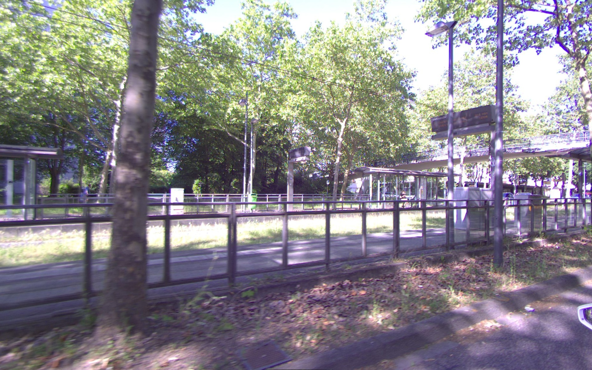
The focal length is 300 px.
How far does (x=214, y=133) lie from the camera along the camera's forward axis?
34.2 metres

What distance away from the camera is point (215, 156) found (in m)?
35.4

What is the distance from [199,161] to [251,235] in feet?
90.4

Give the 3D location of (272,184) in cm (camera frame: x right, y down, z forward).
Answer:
(-368, -32, 4246)

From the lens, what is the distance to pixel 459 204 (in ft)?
19.9

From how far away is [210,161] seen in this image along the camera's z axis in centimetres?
3668

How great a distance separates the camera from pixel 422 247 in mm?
5833

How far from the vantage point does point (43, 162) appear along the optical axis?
1430 inches

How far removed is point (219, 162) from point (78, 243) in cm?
3159

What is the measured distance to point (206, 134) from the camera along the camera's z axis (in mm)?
32364

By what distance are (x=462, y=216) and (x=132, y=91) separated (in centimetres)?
635

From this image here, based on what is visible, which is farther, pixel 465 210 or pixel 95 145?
pixel 95 145

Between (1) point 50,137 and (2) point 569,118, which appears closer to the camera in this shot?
(1) point 50,137

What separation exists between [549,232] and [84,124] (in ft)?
100

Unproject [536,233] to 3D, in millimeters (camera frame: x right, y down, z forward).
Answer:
(6066, 1142, 7742)

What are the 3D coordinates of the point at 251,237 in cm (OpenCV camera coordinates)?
(-137, 140, 883)

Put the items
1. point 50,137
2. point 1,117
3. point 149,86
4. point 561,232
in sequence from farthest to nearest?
point 50,137, point 1,117, point 561,232, point 149,86

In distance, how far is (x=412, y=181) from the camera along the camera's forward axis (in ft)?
76.4

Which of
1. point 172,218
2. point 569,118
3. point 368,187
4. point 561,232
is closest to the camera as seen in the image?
point 172,218

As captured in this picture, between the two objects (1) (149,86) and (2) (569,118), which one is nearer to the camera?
(1) (149,86)

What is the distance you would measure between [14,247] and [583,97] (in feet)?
51.0

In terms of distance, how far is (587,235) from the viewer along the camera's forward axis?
8.51 metres

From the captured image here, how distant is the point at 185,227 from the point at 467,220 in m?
9.14
